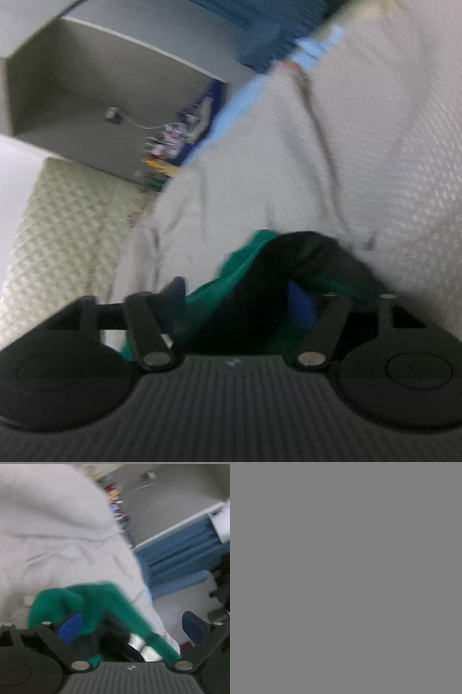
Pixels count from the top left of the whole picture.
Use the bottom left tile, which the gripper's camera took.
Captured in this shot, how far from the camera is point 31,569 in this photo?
253 mm

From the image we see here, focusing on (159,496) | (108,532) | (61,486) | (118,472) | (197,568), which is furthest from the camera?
(197,568)

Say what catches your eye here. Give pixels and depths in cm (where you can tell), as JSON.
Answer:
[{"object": "green garment", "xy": [95, 599]}, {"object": "grey bedspread", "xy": [4, 543], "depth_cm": 21.8}]

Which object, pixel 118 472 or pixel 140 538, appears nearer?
pixel 118 472

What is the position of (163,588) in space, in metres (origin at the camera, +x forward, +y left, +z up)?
(1.495, -0.428, -0.083)

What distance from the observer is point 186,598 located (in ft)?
7.293

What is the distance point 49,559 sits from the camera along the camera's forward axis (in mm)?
305

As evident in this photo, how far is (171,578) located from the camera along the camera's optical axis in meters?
2.075

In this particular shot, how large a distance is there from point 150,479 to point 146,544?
59.7 cm

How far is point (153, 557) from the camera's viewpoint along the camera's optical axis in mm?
2167

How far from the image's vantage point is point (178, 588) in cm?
152.8

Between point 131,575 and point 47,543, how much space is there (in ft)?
1.221

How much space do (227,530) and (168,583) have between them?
114.1 cm

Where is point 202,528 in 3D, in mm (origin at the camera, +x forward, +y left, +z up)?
(1903, -1080, 626)

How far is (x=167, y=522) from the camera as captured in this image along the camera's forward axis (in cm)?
126.6

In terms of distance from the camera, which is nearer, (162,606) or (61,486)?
(61,486)

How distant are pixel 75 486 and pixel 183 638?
2552 mm

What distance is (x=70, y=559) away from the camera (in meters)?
0.374
